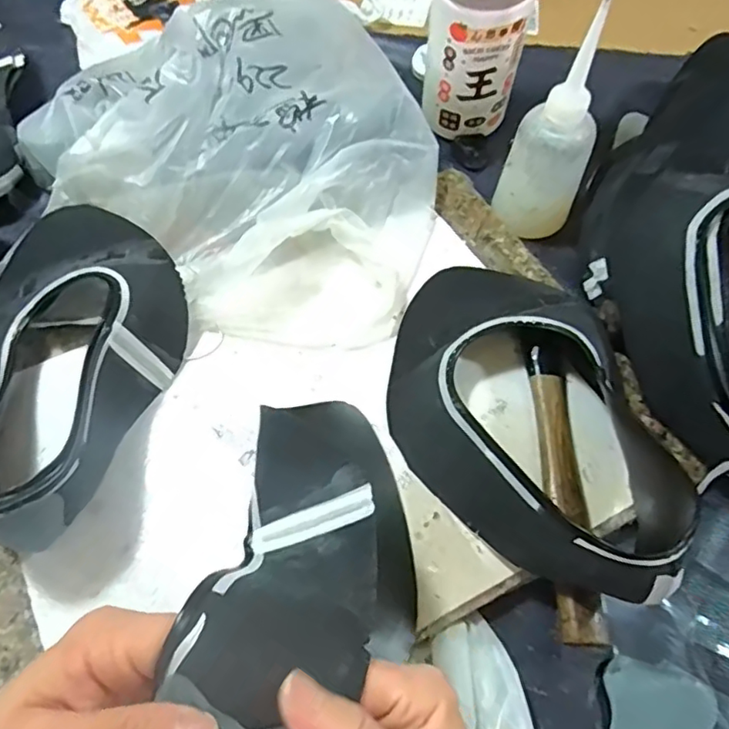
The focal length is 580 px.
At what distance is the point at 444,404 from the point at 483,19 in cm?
30.0

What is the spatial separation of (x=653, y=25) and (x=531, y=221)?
1.162ft

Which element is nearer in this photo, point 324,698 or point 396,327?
point 324,698

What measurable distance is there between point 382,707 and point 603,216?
38.4 centimetres

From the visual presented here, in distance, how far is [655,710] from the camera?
32.2cm

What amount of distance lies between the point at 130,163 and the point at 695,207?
1.332ft

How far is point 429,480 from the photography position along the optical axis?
378 millimetres

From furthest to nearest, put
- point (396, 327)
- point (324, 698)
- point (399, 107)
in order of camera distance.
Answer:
1. point (399, 107)
2. point (396, 327)
3. point (324, 698)

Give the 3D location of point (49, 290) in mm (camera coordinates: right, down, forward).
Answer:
(-227, -53, 406)

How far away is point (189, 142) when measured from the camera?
1.498 ft

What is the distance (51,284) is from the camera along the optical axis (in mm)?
405

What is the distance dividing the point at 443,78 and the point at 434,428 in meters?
0.324

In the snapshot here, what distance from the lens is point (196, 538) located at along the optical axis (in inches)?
13.87

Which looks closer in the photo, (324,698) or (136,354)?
(324,698)

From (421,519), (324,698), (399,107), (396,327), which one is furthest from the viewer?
(399,107)

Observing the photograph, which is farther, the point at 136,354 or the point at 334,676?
the point at 136,354

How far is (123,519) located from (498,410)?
0.263 metres

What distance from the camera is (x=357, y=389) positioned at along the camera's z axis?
41.6 centimetres

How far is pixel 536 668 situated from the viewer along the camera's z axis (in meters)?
0.336

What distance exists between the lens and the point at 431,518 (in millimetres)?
368

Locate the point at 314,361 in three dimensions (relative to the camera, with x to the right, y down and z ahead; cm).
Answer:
(-3.7, -0.2, 42.7)

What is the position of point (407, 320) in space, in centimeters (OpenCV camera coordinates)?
(3.2, -3.2, 44.2)

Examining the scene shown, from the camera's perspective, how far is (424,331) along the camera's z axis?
0.427 metres
